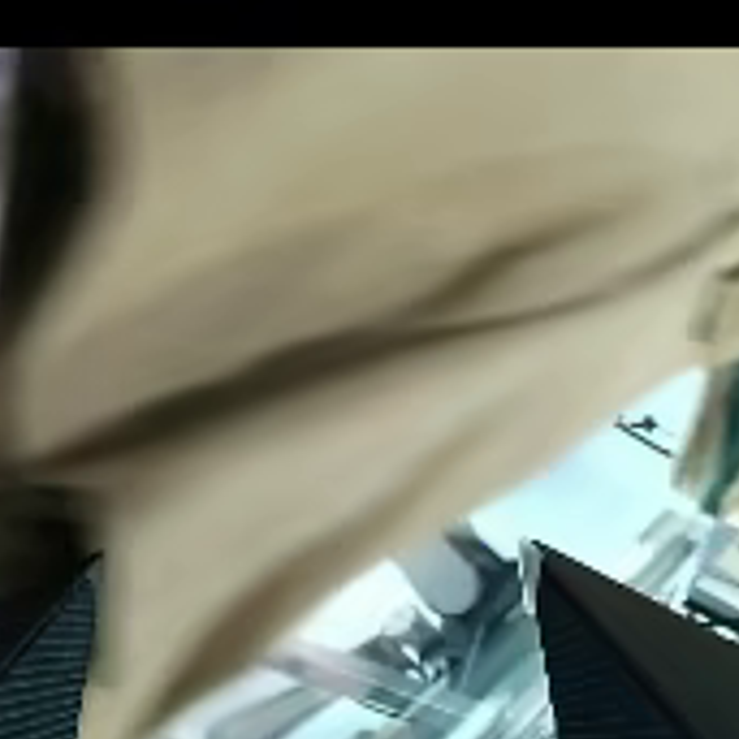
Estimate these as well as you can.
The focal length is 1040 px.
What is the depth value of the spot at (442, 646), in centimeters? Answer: Around 55.1 cm.
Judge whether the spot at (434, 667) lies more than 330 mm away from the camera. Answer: Yes.
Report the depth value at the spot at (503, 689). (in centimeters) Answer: Around 64.0 cm.
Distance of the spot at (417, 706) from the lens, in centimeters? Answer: Around 55.1 cm.
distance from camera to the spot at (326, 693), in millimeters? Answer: Around 455 mm.
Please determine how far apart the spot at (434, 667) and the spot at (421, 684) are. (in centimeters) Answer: Around 1.2 cm.
